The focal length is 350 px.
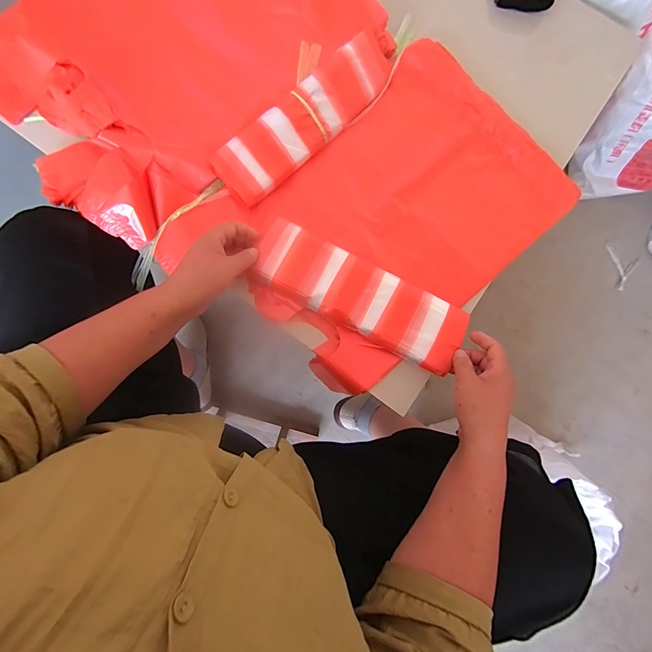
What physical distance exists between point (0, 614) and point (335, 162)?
538 millimetres

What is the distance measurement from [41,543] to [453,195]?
0.565 meters

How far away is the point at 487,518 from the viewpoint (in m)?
0.369

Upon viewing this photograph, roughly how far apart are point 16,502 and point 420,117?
0.620m

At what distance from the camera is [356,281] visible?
458 mm

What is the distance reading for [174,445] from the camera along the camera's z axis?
0.318 metres

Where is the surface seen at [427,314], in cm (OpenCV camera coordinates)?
(14.1, -1.8, 46.9)

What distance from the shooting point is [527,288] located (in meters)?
0.951

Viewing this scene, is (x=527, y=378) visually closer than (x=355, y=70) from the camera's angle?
No

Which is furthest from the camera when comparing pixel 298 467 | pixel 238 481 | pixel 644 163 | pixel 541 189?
pixel 644 163

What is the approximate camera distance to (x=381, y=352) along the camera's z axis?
1.567ft

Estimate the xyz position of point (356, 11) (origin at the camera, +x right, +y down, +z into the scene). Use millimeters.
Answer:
(46, -471, 485)

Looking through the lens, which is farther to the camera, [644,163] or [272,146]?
[644,163]

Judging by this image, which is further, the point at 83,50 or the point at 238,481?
the point at 83,50

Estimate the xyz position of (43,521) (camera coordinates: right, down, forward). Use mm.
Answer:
(-174, 120, 226)

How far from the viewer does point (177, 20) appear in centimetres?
47.8

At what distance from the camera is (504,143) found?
0.512m

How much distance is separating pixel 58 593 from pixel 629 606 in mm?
1149

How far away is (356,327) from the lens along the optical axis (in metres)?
0.462

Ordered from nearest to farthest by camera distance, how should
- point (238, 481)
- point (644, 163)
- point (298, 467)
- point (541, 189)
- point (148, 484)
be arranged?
point (148, 484)
point (238, 481)
point (298, 467)
point (541, 189)
point (644, 163)

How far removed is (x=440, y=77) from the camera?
0.507 meters

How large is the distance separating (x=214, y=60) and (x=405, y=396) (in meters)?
0.560

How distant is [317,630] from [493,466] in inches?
9.03
